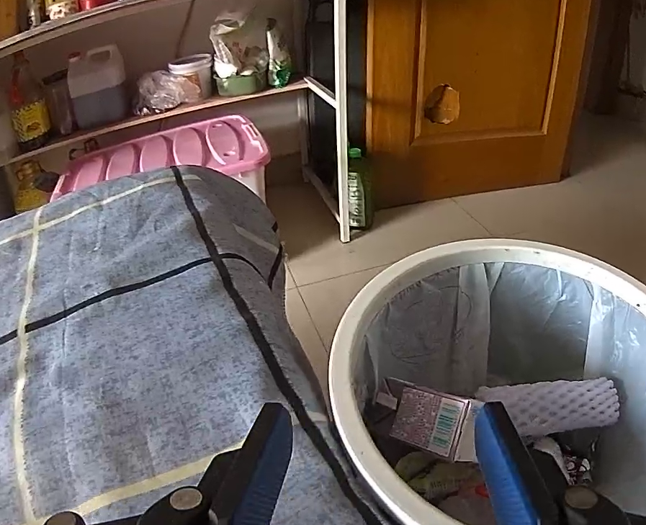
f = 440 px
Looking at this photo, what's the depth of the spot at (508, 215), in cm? 132.5 centimeters
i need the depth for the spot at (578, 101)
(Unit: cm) 133.6 centimeters
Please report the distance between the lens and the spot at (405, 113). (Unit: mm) 1211 millimeters
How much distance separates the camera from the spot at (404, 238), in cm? 124.6 centimeters
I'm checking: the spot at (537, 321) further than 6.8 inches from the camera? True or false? true
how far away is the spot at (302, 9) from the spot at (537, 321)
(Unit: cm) 124.2 centimeters
